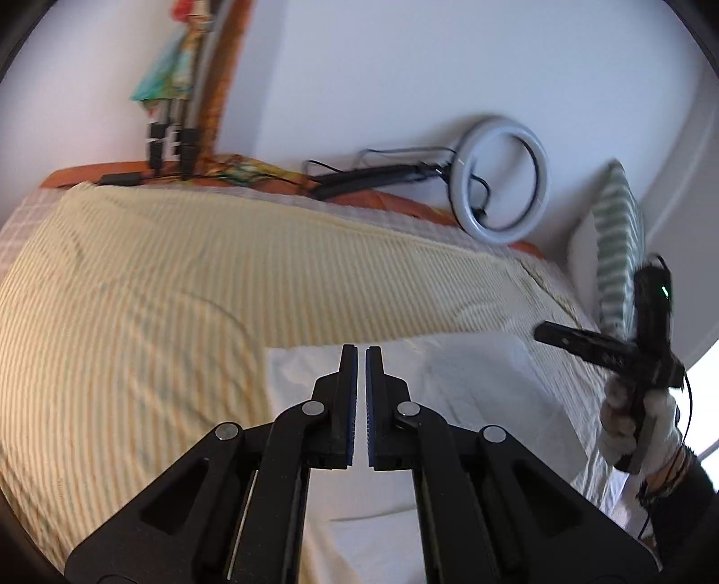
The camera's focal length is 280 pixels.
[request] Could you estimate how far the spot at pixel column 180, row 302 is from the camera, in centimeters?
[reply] 18.5 centimeters
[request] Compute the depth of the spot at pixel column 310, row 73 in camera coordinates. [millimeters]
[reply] 294 millimeters
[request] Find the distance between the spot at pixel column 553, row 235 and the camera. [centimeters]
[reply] 69.7 centimeters
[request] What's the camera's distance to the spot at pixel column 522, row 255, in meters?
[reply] 0.548 meters
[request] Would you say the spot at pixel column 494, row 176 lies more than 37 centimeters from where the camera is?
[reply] Yes
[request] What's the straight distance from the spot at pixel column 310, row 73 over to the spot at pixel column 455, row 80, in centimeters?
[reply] 22.4 centimeters
